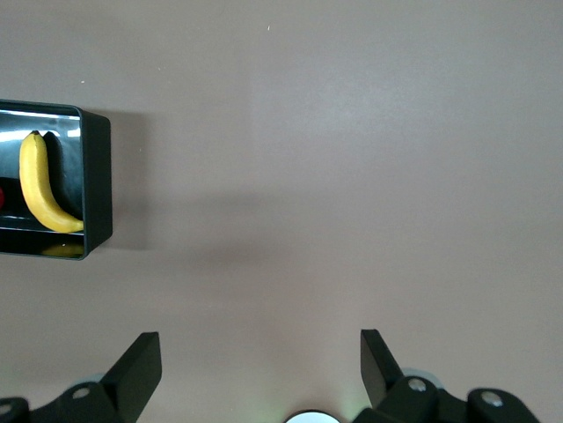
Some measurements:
the tray @ (98, 185) z-depth = 0.563 m
distance from camera to the banana @ (39, 189) = 0.574 m
farther from lens, pixel (538, 86) or pixel (501, 383) = pixel (501, 383)
